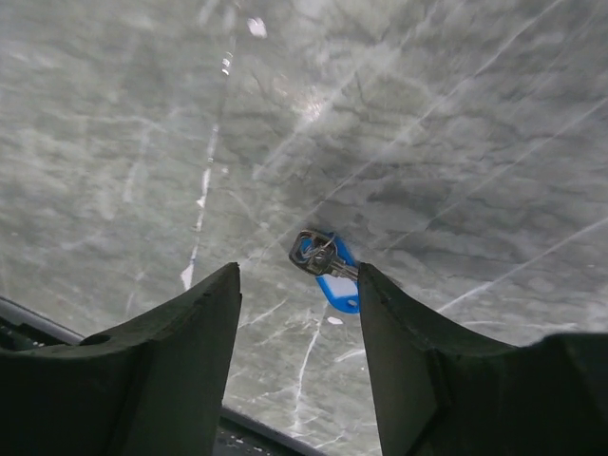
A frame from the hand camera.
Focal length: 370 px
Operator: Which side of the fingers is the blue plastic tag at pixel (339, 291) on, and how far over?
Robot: 19 millimetres right
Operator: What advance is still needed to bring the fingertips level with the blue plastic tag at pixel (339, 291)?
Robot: 13 millimetres
